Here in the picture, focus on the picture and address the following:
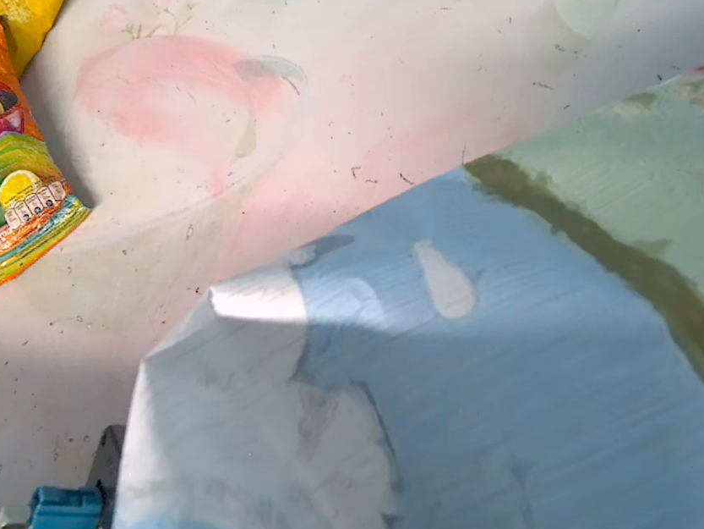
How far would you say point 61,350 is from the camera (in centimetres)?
35.6

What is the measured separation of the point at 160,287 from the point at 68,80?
0.177 meters

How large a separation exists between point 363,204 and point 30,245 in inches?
8.27

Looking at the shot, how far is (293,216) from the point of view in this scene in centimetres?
33.4

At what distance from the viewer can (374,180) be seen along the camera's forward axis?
32.5cm

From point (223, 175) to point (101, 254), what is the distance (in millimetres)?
94

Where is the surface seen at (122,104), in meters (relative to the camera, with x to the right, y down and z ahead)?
(-0.159, -0.103, 0.395)

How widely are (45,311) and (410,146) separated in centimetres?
25.3

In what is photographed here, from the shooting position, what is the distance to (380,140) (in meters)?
0.331

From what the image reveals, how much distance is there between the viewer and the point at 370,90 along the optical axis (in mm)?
342

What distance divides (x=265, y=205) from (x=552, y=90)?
17.1 centimetres

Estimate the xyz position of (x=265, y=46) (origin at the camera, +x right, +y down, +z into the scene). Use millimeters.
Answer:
(-56, -131, 372)

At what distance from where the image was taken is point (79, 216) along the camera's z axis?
365mm

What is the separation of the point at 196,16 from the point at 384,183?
0.187 metres

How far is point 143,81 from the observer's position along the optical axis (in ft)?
1.295

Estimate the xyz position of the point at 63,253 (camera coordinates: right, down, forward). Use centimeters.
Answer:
(-19.1, -0.6, 37.5)

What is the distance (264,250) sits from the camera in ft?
1.097

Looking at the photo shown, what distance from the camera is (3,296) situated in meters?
0.379

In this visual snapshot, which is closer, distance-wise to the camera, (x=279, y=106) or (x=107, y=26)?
(x=279, y=106)
